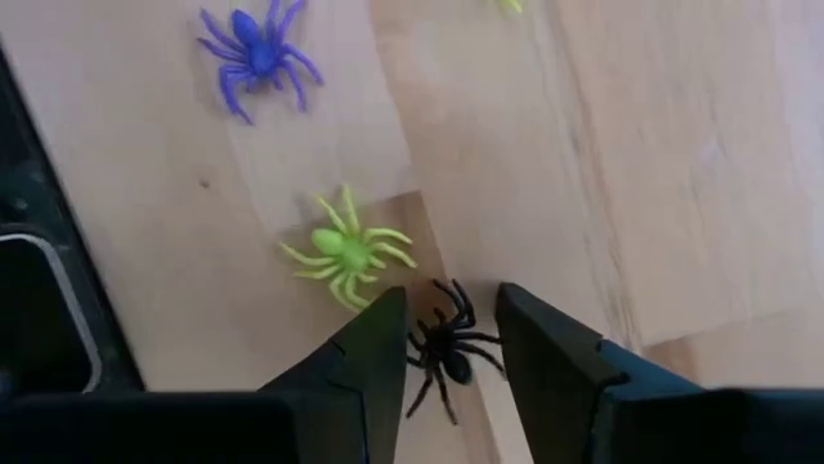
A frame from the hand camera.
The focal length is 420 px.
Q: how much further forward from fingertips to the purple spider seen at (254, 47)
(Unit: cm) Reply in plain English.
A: Depth-wise, along the approach, the purple spider seen at (254, 47) lies in front of the fingers by 1.5 centimeters.
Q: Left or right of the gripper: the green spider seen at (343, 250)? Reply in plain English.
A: From the hand's current position, the green spider seen at (343, 250) is to the left.
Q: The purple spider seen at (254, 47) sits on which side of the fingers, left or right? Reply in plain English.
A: Compared with the jaws, the purple spider seen at (254, 47) is off to the left.
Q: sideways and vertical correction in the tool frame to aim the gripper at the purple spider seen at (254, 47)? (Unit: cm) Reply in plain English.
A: To center the purple spider seen at (254, 47) on the tool axis, the gripper moves 5.2 centimeters to the left and 6.2 centimeters up.
